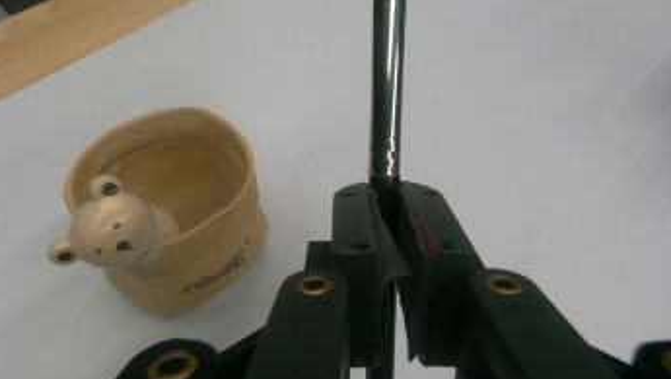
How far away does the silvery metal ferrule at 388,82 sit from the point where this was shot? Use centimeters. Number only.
10.4
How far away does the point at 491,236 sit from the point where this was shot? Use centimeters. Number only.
26.5
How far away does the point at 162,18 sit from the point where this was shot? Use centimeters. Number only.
33.5
